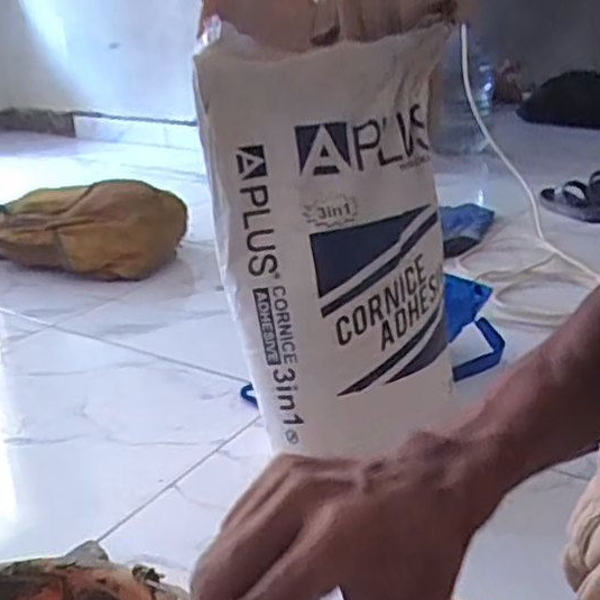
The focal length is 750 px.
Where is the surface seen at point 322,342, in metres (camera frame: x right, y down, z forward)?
(0.024, 0.046, 0.815)

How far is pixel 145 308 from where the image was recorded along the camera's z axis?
4.712 feet

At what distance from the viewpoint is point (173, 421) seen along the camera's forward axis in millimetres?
1033

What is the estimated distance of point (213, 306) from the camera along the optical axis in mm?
1393

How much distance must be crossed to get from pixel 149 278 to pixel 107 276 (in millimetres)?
96

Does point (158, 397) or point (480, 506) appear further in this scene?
point (158, 397)

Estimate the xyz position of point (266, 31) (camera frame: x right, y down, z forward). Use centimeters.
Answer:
(-3.5, -28.0, 78.6)

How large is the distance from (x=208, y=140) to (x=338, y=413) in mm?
325

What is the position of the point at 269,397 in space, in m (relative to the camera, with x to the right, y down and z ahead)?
(-0.034, 0.110, 0.852)

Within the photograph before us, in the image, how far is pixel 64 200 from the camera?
153.7cm

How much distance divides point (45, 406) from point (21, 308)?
0.421 meters

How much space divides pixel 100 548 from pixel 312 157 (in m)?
0.455

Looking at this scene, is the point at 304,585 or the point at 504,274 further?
the point at 504,274

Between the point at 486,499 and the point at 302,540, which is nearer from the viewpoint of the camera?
the point at 302,540

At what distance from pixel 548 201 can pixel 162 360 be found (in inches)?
46.52

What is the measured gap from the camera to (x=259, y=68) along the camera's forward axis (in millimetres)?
786

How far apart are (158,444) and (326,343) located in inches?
12.13

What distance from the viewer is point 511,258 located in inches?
62.88

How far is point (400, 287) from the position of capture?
82.6 cm

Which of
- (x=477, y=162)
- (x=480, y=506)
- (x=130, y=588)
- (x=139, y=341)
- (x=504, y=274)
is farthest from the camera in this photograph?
(x=477, y=162)

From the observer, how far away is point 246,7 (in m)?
0.790

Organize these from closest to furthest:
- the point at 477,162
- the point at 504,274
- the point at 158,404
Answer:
1. the point at 158,404
2. the point at 504,274
3. the point at 477,162

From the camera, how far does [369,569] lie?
0.292 metres
